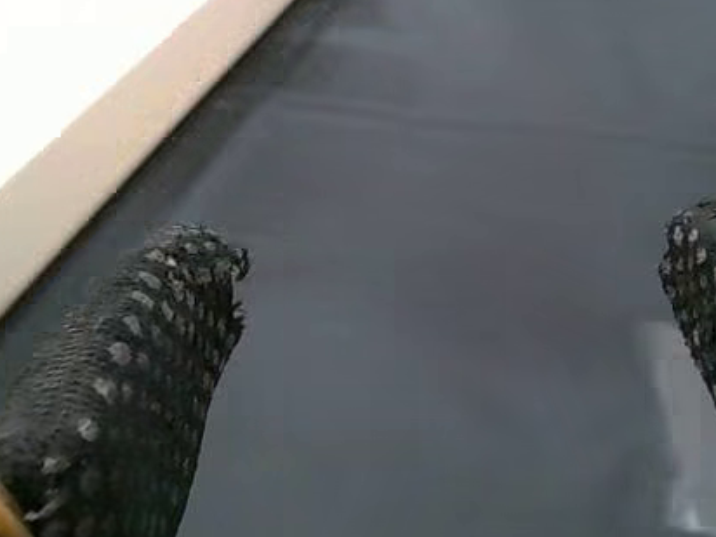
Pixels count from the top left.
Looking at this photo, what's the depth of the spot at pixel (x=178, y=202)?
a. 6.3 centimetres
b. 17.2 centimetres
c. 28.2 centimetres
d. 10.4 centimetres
c

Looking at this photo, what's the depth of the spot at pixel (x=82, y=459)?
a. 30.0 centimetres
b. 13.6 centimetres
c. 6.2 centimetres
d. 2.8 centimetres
c

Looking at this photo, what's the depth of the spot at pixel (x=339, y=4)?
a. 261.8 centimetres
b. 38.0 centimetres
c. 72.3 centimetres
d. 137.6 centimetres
b

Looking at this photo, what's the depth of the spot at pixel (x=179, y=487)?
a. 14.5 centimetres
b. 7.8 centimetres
b

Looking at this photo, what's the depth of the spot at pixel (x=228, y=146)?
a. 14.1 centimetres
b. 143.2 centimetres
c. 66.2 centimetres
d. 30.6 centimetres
d

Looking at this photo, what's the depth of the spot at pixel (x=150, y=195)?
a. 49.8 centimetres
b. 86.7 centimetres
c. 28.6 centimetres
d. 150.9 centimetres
c

